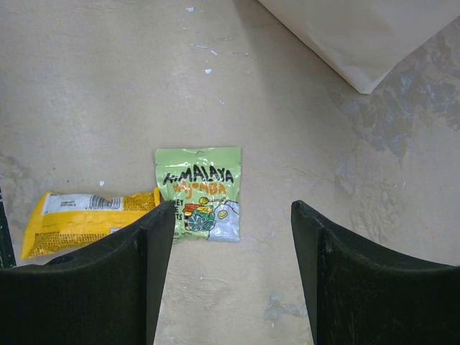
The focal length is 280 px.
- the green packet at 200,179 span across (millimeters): 79
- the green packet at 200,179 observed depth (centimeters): 29
